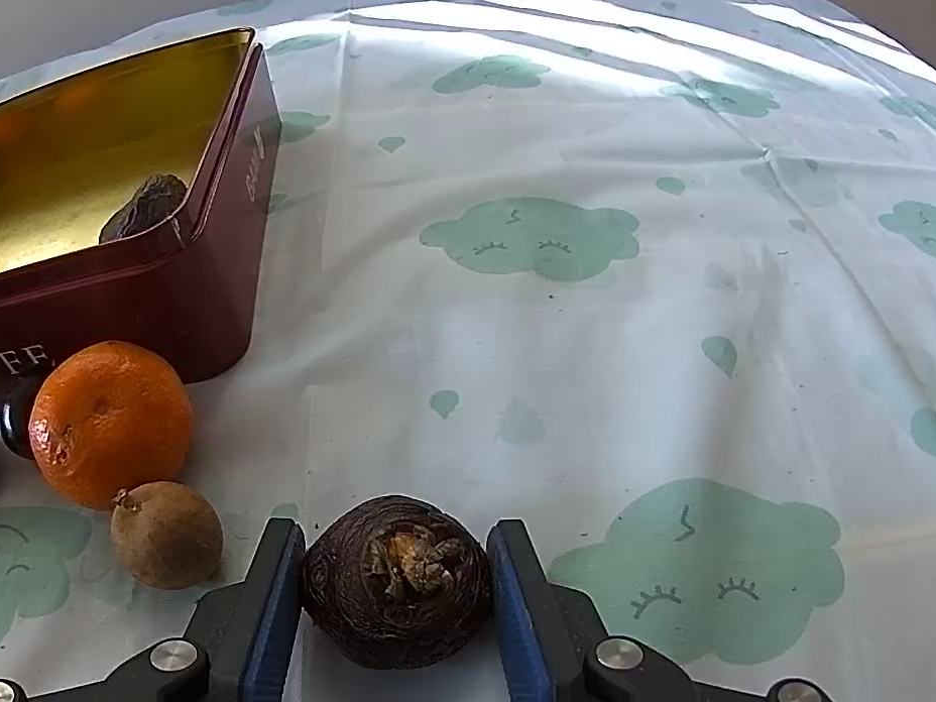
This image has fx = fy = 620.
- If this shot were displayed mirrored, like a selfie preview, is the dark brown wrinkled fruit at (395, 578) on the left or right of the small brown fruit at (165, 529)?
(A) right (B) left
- (B) left
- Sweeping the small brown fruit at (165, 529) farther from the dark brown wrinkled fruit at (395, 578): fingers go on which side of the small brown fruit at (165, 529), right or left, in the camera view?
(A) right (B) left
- (A) right
